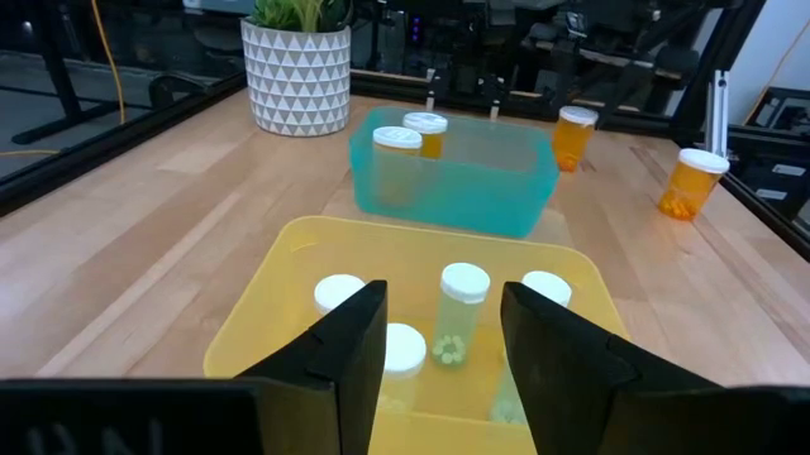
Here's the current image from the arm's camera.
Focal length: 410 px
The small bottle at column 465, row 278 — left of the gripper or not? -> no
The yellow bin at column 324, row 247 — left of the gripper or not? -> yes
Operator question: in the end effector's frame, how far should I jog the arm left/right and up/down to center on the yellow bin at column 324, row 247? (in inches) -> 2.5in to the left, then 1.7in down
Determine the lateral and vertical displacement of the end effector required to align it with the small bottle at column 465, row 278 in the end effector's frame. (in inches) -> 0.8in to the right, then 1.8in down
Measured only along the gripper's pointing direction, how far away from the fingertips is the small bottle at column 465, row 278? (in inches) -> ~4.2in
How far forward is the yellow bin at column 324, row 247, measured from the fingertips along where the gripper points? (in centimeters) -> ~14.7cm
